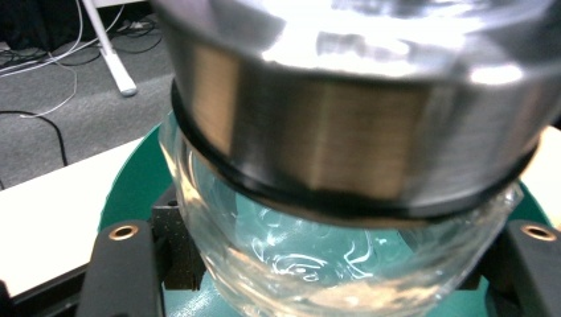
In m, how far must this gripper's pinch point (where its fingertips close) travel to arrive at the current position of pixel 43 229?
0.26

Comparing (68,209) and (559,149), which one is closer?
(68,209)

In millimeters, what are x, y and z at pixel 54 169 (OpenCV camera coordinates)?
(-836, 40, 1054)

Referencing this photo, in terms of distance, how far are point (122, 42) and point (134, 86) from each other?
497mm

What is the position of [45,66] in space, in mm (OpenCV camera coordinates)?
(-1187, -466, 1437)

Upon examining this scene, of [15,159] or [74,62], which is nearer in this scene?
[15,159]

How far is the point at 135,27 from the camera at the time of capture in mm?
1724

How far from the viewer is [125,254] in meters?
0.06

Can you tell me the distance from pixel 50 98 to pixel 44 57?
356 millimetres

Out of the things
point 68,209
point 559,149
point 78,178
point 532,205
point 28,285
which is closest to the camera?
point 532,205

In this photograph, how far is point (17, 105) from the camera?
125.2 centimetres

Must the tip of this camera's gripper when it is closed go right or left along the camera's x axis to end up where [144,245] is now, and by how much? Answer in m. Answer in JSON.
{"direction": "left", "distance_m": 0.040}

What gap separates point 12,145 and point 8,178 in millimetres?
171

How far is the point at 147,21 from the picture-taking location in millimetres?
1768

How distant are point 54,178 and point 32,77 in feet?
5.00

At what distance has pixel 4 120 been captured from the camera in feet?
3.91

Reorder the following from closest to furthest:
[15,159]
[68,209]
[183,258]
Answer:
[183,258]
[68,209]
[15,159]

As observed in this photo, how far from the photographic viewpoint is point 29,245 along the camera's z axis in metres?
0.24

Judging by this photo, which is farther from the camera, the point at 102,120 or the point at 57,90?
the point at 57,90

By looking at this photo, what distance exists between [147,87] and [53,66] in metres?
0.52

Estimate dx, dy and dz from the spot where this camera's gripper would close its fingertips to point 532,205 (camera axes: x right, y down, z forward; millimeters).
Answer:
(163, 25, 82)

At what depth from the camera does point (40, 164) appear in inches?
41.92

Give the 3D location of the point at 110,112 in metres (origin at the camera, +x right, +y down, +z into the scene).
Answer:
(-0.750, -0.203, 1.258)

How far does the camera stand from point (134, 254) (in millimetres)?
62

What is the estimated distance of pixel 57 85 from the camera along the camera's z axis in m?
1.35

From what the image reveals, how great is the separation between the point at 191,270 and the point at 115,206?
134 mm

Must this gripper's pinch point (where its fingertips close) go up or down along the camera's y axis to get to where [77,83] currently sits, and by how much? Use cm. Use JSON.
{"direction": "up", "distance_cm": 36.9}
